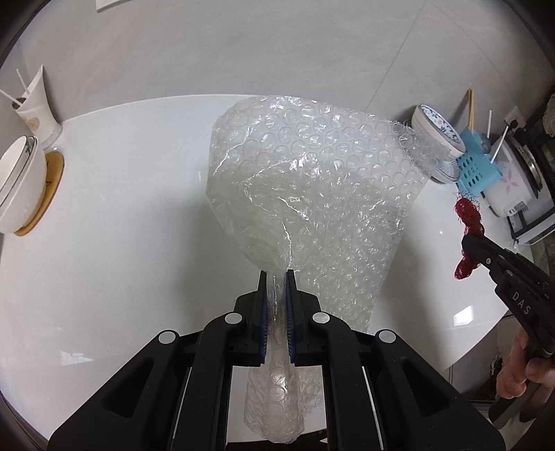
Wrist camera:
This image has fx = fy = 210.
Query: What's the camera's distance to the bubble wrap near (312, 194)? Round it.
Result: 0.15 meters
